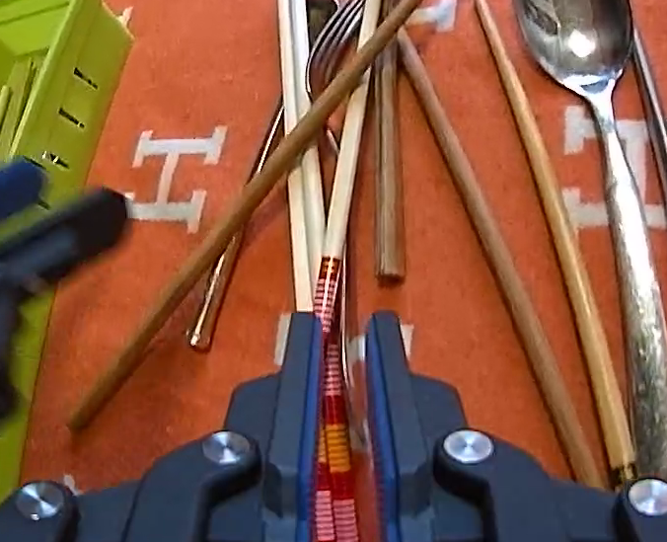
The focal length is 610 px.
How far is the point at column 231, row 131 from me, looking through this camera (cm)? roughly 22.8cm
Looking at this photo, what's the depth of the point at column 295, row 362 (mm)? roughly 106mm
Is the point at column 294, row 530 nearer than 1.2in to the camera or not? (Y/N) N
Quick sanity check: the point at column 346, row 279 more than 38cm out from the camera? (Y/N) N
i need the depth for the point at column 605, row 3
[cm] roughly 16.3cm
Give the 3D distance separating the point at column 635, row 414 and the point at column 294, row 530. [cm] roughly 11.1cm
